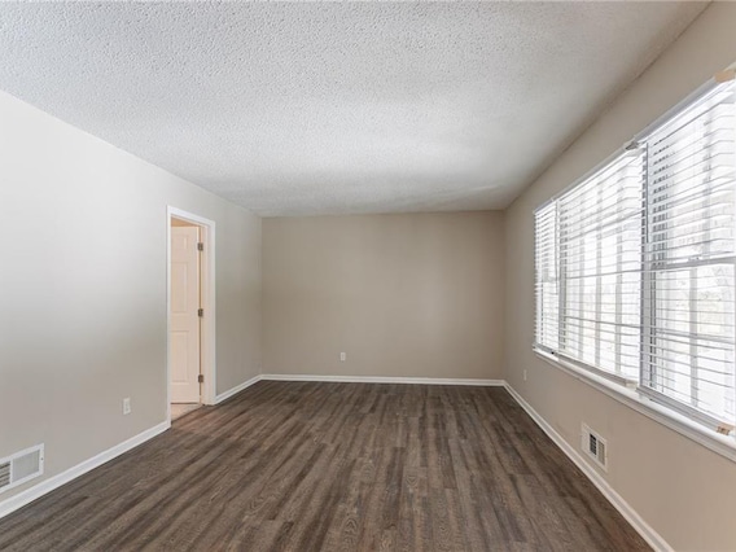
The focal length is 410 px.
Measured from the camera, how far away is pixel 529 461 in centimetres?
307

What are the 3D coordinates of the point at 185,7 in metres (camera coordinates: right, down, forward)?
(-0.74, -1.09, 1.64)

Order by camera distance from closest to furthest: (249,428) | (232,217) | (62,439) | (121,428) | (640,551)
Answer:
(640,551) → (62,439) → (121,428) → (249,428) → (232,217)

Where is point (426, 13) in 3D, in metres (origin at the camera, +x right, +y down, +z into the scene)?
(0.24, -1.08, 1.67)

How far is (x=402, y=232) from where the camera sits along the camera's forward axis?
591cm

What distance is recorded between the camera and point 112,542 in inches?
82.6

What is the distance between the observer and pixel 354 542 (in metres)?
2.09

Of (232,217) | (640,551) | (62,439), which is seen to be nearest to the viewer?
(640,551)

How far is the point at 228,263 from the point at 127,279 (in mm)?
1850

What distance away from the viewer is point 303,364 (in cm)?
606

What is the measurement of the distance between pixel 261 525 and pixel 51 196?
2.45m

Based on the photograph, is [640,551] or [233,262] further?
[233,262]

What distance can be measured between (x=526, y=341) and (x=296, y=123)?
338 cm

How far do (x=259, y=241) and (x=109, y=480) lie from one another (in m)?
3.89

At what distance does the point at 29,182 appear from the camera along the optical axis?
249 centimetres

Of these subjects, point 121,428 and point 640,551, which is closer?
point 640,551

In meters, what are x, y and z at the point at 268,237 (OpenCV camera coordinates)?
(-1.52, -0.59, 6.20)

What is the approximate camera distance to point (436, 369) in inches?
228

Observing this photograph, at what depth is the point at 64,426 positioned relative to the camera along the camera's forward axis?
2697 mm

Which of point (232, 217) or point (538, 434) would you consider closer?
point (538, 434)

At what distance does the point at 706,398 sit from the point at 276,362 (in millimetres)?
5281

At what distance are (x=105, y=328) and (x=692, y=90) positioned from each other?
151 inches

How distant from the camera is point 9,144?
237 cm
